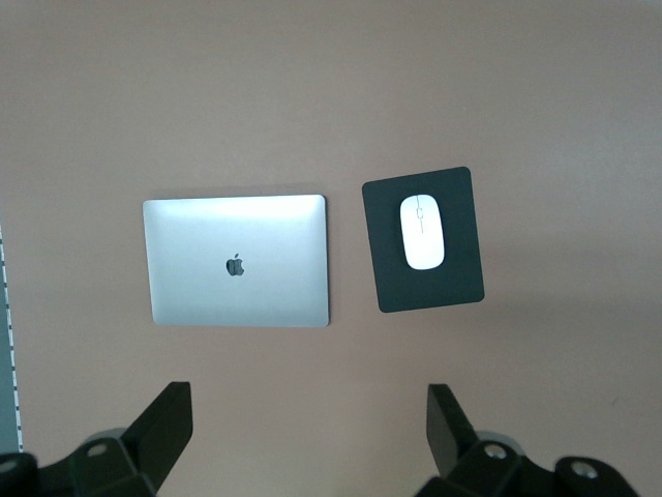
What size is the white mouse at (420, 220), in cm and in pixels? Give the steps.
Actual span ≈ 11.2 cm
Opposite edges: (417, 194), (427, 268)
Span in pixels = sqrt((427 - 417)^2 + (268 - 194)^2) = 75 px
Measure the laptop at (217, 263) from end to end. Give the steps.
Actual span ≈ 30.3 cm
Opposite edges: (148, 265), (326, 260)
Span in pixels = sqrt((326 - 148)^2 + (265 - 260)^2) = 178 px
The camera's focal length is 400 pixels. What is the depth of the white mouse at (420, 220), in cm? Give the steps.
Depth = focal length * actual span / span in pixels = 400 * 11.2 / 75 = 59.7 cm
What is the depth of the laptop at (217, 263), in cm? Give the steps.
Depth = focal length * actual span / span in pixels = 400 * 30.3 / 178 = 68.1 cm
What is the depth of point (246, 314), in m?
0.66
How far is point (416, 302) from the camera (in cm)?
63.5
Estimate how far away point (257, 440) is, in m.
0.70
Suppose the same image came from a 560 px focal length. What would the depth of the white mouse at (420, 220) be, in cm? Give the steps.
Depth = focal length * actual span / span in pixels = 560 * 11.2 / 75 = 83.6 cm
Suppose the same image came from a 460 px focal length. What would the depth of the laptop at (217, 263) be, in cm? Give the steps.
Depth = focal length * actual span / span in pixels = 460 * 30.3 / 178 = 78.3 cm
